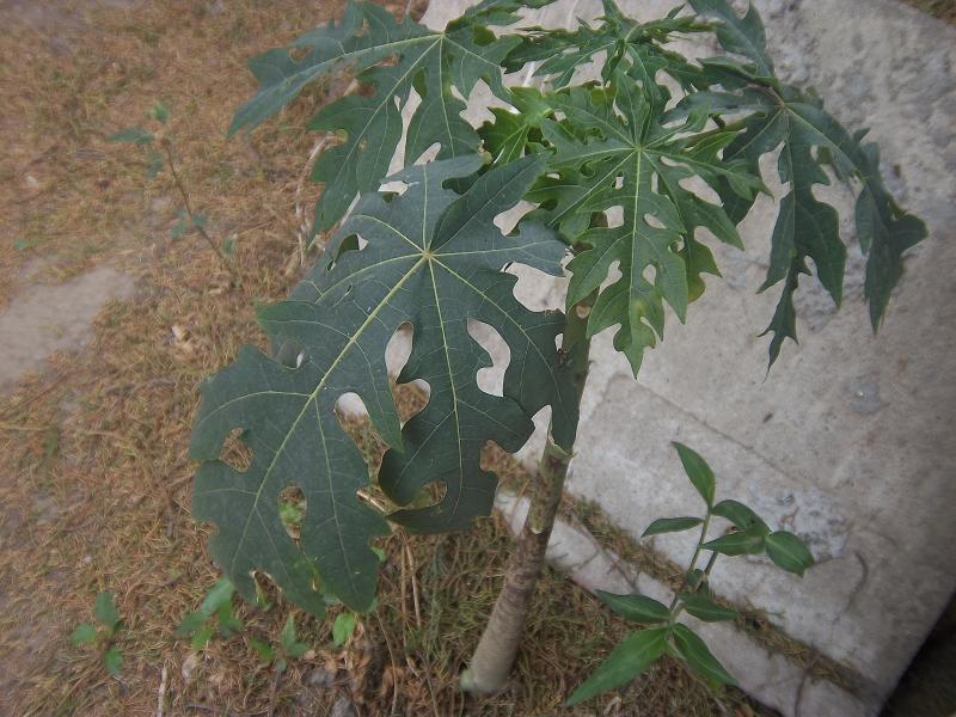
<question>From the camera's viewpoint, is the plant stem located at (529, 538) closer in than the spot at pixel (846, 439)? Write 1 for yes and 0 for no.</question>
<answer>1</answer>
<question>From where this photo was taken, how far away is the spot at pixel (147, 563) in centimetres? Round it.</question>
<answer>Approximately 116 centimeters</answer>
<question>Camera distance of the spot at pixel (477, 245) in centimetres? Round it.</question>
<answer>Approximately 67 centimeters</answer>
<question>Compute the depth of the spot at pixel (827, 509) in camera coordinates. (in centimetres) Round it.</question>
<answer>Approximately 109 centimeters</answer>
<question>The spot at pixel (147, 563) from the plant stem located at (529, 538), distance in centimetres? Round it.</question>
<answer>Approximately 55 centimeters</answer>
